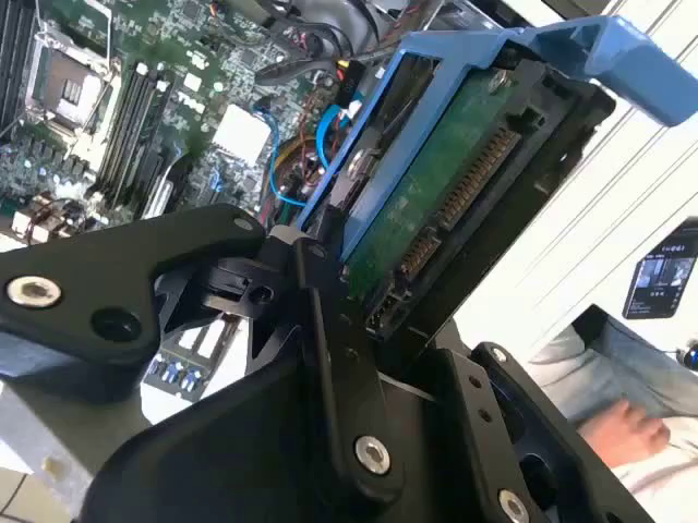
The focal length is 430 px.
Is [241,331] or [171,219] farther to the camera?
[241,331]

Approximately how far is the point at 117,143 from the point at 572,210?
0.47m

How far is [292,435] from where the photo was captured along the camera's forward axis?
0.229 feet

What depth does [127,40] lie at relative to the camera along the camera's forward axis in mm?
385

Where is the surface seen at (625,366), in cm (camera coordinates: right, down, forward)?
(48.7, 18.8, 74.9)

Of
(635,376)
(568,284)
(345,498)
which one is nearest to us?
(345,498)

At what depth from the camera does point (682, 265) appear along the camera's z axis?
0.59 metres

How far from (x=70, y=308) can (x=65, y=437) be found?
0.060ft

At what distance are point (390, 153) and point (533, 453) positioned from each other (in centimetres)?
9.2

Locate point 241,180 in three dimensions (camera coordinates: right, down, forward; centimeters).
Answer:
(-10.9, -8.1, 44.3)

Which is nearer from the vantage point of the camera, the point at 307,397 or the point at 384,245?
the point at 307,397

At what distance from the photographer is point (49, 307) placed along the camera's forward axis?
6.3cm

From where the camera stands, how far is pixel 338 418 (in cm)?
6.7

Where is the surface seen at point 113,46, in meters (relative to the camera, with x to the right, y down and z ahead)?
(-0.212, -0.193, 0.387)

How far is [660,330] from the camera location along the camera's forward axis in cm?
65.2

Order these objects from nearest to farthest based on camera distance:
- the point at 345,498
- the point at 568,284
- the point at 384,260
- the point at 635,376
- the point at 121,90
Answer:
the point at 345,498 → the point at 384,260 → the point at 121,90 → the point at 568,284 → the point at 635,376

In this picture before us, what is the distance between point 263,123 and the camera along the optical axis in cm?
40.9

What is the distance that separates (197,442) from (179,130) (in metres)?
0.42

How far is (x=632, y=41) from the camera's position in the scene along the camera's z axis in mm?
71

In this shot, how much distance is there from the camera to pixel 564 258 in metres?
0.48

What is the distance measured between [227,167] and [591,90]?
0.40 meters

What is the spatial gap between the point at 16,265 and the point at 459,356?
88 millimetres

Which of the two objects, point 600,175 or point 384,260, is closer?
point 384,260
